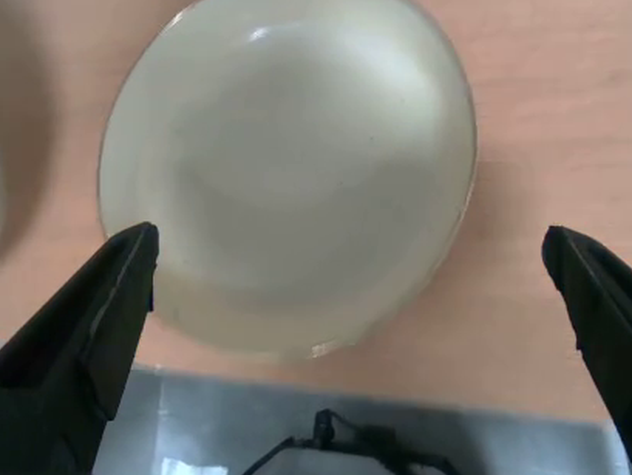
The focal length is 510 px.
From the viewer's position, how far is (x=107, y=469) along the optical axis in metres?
0.929

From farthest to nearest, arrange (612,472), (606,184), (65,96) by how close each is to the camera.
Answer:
1. (612,472)
2. (65,96)
3. (606,184)

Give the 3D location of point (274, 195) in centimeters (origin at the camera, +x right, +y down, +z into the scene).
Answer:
(-1.8, -1.8, 21.6)

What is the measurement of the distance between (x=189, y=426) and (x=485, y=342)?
98.0 cm

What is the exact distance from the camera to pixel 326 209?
0.684ft

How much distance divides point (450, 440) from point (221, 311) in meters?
0.814

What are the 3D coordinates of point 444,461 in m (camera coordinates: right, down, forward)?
(0.227, 0.396, 0.876)

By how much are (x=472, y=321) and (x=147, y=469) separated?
103.2cm

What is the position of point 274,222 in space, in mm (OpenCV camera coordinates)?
(-17, -6, 213)

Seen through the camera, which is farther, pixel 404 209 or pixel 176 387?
pixel 176 387

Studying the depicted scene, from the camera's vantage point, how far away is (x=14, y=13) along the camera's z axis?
28.8 centimetres

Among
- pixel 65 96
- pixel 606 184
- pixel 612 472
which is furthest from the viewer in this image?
pixel 612 472

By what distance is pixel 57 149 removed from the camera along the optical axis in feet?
0.833

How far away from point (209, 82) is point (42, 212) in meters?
0.106

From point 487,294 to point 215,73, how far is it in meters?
0.146

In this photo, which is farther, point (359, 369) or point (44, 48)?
point (44, 48)

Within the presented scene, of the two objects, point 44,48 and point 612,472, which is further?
point 612,472

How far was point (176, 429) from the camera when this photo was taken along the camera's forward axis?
1.042 meters

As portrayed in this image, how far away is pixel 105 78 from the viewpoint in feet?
0.845

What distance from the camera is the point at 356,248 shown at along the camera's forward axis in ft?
0.658

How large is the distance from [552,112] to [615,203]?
0.042m

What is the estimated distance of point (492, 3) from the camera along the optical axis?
0.696 feet

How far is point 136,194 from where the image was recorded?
0.723 ft
